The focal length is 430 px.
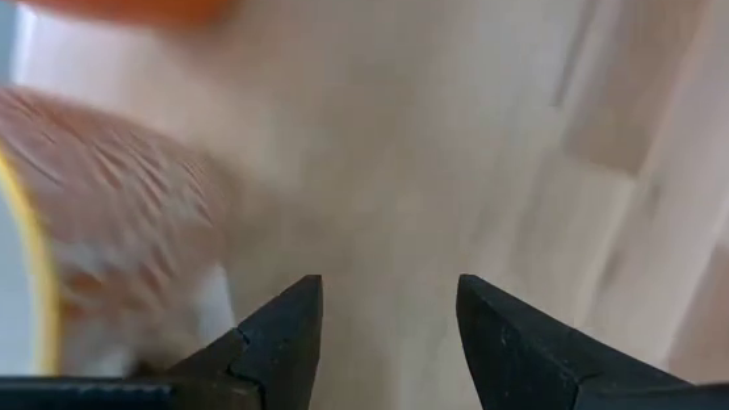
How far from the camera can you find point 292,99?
0.164m

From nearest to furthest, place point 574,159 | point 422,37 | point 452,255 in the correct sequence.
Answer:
point 422,37, point 452,255, point 574,159

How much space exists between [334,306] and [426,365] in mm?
76

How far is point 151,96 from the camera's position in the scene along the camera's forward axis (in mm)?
169

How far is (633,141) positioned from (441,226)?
0.105 m

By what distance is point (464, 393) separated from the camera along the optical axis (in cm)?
21.5

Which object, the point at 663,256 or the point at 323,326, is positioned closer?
the point at 323,326

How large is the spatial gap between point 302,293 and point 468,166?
0.099m

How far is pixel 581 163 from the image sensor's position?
200 mm

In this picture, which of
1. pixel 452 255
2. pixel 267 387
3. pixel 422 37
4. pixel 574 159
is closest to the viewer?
pixel 267 387

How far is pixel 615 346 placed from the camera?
206mm

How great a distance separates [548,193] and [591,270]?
1.67 inches

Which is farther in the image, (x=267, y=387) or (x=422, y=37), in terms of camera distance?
(x=422, y=37)

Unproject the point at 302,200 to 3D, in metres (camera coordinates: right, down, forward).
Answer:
(-0.024, -0.002, 0.167)

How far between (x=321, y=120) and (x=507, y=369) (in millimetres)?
114

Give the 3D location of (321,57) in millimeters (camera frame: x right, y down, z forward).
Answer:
(-16, -55, 161)

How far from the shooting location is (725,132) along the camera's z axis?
19.3 centimetres

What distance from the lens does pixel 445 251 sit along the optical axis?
17.2cm

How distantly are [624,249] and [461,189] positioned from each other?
95 mm

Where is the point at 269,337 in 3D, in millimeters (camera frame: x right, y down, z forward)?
(-16, 22, 70)

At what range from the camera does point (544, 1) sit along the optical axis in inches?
7.66

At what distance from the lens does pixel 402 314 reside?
169 mm
